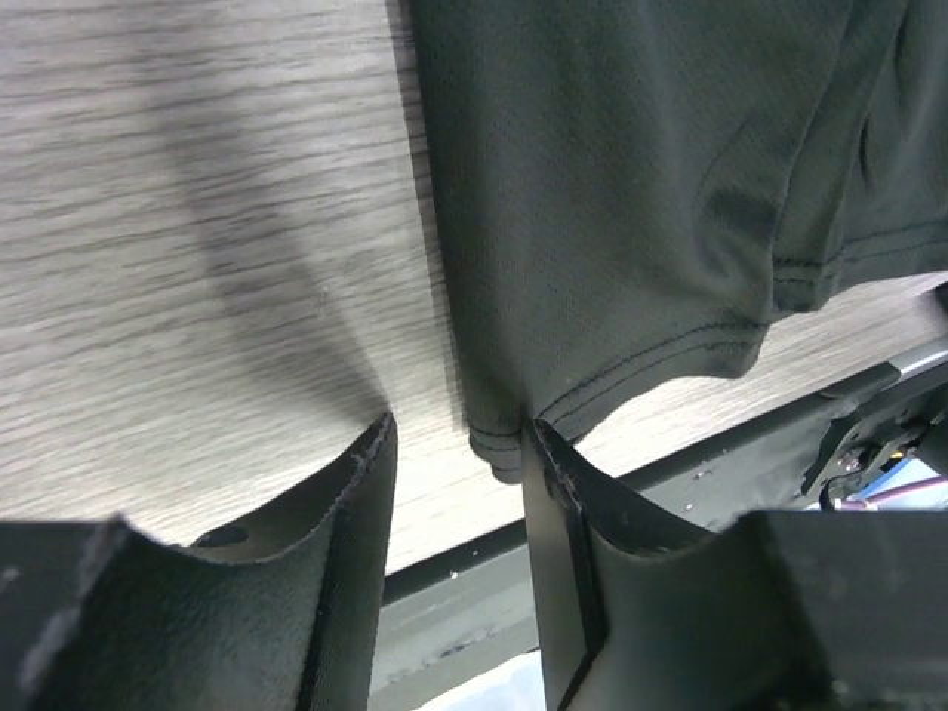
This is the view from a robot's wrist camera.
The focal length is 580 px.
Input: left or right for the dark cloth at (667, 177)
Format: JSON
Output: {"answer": "right"}
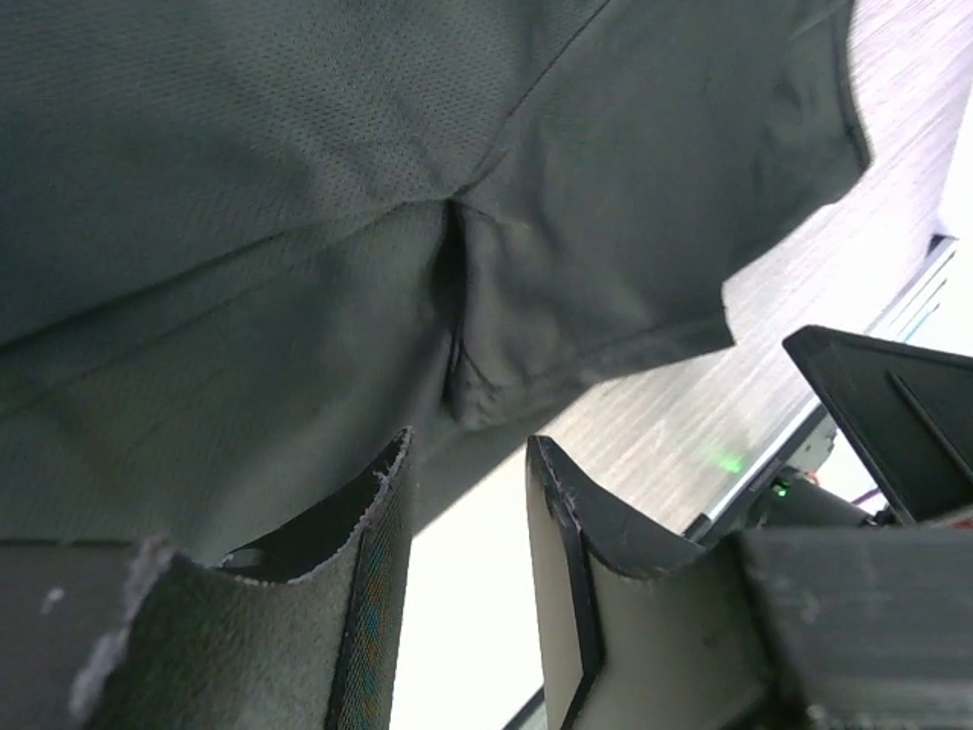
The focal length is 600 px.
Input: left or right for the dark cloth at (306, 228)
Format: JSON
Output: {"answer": "left"}
